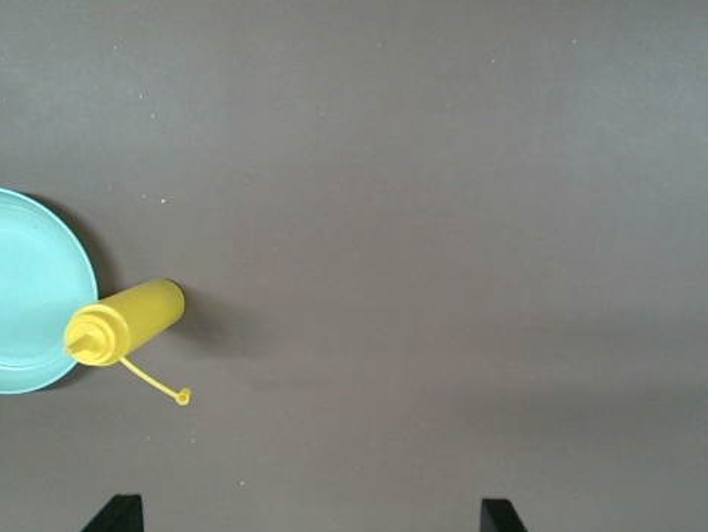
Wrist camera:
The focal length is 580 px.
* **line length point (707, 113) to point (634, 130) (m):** 0.066
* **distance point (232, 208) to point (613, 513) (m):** 0.495
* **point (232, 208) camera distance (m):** 0.543
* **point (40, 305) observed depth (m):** 0.555
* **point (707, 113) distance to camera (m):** 0.524
